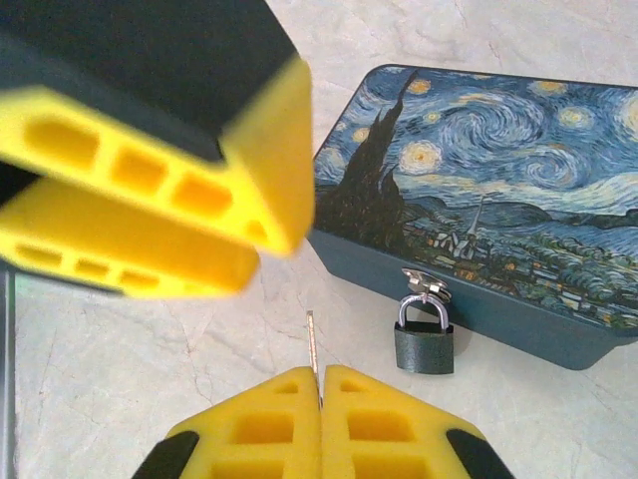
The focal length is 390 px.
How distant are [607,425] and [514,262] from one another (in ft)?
0.335

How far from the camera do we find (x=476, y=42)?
0.348 meters

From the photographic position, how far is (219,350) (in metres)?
0.276

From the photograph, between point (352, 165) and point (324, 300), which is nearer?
point (352, 165)

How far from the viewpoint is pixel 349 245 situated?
20.3 cm

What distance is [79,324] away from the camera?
1.081 feet

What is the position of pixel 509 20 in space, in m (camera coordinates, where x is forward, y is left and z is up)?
(0.348, -0.175, 0.197)

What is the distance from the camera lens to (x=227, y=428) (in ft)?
0.215

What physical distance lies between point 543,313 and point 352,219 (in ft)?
0.315

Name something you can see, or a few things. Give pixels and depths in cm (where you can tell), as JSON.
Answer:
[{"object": "blue-and-yellow swirl-painted rectangular box", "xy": [478, 191], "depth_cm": 19.0}, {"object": "small dark-bodied padlock", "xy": [424, 347], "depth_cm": 21.2}, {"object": "metal hasp", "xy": [428, 284], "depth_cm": 19.3}, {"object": "small thin silvery metal key", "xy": [311, 344]}]

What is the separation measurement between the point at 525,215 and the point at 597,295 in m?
0.044

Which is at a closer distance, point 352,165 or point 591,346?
point 591,346

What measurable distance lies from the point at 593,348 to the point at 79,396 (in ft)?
1.091

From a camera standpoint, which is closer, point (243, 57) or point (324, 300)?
point (243, 57)

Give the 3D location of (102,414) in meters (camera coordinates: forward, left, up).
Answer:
(0.280, 0.153, -0.125)

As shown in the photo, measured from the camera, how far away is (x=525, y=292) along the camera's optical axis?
0.161 m

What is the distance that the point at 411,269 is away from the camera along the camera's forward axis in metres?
0.186

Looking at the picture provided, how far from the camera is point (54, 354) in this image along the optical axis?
0.322m
